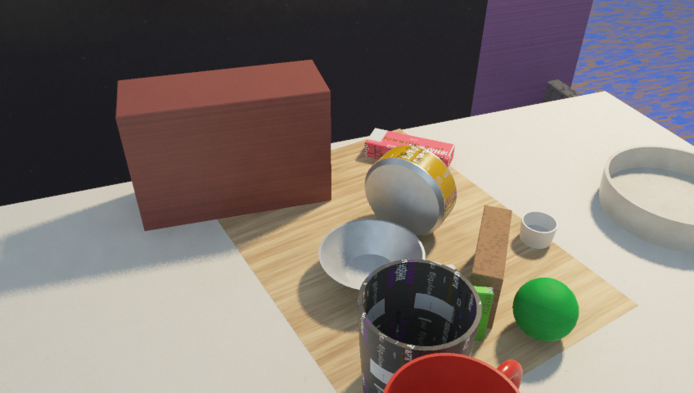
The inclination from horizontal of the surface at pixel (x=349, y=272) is 2 deg.
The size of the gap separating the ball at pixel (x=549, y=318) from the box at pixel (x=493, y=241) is 12 millimetres.
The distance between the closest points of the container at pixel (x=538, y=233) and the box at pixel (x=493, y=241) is 31 millimetres.
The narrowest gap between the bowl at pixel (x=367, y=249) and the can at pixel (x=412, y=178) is 15 millimetres.
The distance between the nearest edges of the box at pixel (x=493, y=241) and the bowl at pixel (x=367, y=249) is 40 millimetres.
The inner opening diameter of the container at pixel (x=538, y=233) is 31 millimetres.
